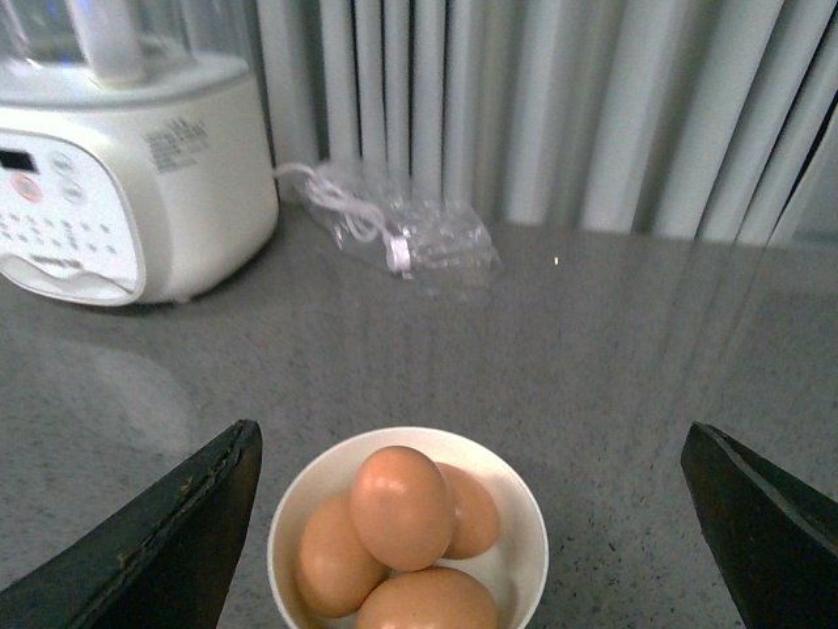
Scanning the image from left to right, would you reach the white kitchen appliance seen at (138, 190) before or after the gripper?
A) before
B) after
Answer: A
After spinning the image half a turn, is the white kitchen appliance seen at (138, 190) on the right-hand side?
A) yes
B) no
Answer: A
